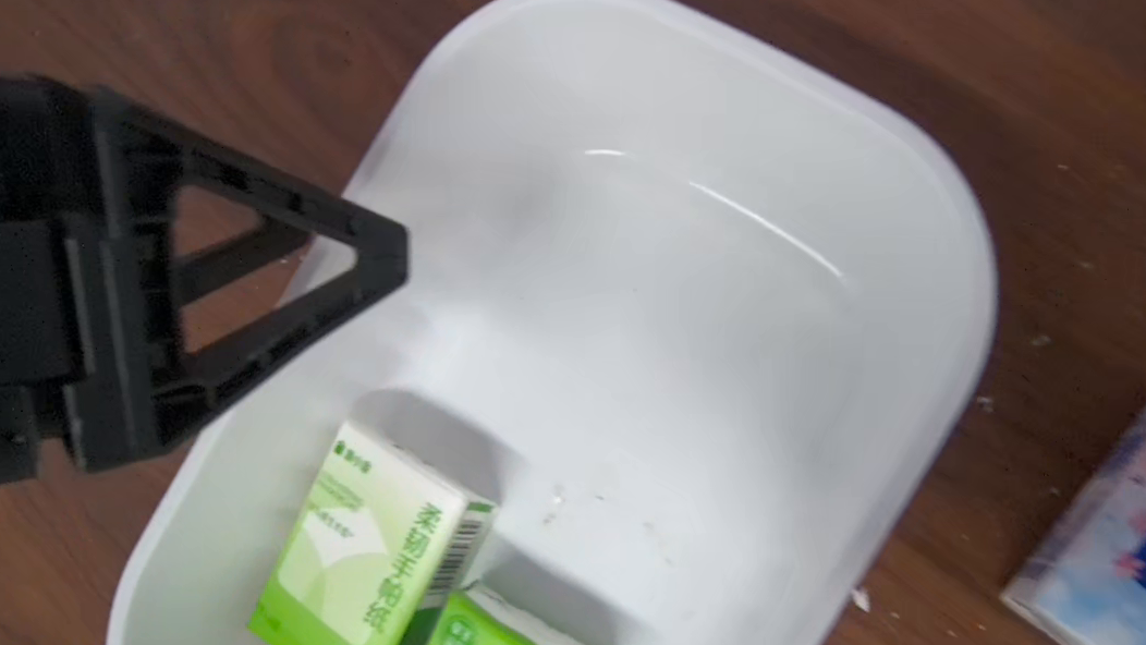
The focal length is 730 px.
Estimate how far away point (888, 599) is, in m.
0.224
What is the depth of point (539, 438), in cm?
25.4
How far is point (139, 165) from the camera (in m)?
0.145
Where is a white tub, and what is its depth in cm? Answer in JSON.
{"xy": [685, 330], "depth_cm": 24.7}
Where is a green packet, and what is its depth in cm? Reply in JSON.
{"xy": [388, 535], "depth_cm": 23.1}
